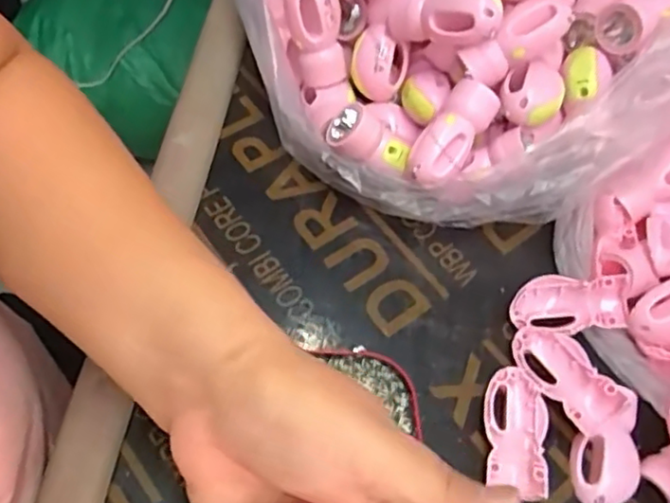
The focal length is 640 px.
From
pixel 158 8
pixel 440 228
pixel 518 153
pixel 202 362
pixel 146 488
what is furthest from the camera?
pixel 158 8

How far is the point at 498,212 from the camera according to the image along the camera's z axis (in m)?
0.40

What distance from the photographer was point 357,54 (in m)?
0.41

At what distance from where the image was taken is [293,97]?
404 millimetres

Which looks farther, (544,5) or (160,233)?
(544,5)

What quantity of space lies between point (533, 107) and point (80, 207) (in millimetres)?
252

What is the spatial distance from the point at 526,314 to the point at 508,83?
0.458ft

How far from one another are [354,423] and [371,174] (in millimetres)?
193

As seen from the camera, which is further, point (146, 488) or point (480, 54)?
point (480, 54)

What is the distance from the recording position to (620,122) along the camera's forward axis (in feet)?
1.20

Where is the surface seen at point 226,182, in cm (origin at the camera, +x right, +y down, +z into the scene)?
(-7.0, -4.5, 41.4)

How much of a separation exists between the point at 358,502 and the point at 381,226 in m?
0.21

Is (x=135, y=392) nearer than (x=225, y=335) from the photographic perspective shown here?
No

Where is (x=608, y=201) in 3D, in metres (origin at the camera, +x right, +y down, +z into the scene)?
(0.167, -0.031, 0.392)

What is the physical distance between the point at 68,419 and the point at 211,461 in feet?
0.37

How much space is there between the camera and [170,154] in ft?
1.35

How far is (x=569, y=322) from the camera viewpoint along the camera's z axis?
0.38 metres

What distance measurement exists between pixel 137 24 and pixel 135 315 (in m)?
0.91

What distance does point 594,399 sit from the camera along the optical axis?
351 mm

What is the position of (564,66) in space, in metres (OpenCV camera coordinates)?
(0.138, -0.111, 0.387)

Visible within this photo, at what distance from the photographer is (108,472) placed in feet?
1.02

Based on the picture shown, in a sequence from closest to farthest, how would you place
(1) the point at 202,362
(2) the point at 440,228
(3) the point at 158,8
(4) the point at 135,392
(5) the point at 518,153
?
(1) the point at 202,362 → (4) the point at 135,392 → (5) the point at 518,153 → (2) the point at 440,228 → (3) the point at 158,8

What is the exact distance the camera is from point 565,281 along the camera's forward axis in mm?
380
